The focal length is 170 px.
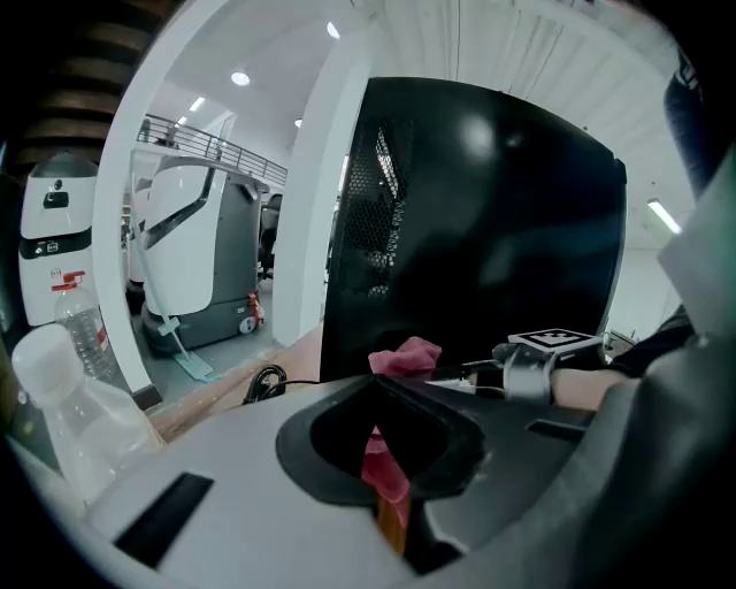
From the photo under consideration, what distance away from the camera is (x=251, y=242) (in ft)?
3.180

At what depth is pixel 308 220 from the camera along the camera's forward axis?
0.858 metres

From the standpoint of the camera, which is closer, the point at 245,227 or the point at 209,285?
the point at 209,285

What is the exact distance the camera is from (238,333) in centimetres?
101.1

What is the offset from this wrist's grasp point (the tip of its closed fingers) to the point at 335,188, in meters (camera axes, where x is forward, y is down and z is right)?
(0.832, -0.667, -0.226)

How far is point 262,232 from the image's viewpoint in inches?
68.67

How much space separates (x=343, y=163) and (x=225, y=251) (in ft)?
2.872

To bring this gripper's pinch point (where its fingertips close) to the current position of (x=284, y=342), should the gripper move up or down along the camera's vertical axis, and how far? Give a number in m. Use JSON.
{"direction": "down", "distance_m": 0.302}

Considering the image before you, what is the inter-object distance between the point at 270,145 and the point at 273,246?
584.1cm

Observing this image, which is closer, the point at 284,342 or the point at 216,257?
the point at 216,257

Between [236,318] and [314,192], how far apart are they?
91.9cm

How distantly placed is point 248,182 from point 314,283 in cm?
75.0

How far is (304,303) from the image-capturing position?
1.011 meters

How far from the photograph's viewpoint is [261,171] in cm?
498.1

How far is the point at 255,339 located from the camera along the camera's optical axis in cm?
105.2

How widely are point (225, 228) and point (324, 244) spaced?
0.595m

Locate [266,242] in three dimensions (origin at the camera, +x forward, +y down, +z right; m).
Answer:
(1.806, -0.564, -1.225)

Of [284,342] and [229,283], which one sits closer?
[229,283]

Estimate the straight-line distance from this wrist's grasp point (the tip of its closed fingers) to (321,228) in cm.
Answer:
98.7

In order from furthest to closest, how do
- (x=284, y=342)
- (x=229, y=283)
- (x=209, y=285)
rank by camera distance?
(x=284, y=342) → (x=229, y=283) → (x=209, y=285)

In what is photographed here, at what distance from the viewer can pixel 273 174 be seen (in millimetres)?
5404

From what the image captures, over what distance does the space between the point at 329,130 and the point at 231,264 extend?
0.939m

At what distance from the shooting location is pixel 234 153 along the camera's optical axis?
383.8 cm

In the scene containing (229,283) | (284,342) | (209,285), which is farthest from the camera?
(284,342)

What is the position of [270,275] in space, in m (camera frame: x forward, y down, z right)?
(2.089, -0.197, -1.320)

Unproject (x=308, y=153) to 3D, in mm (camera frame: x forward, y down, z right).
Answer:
(784, -758, -347)
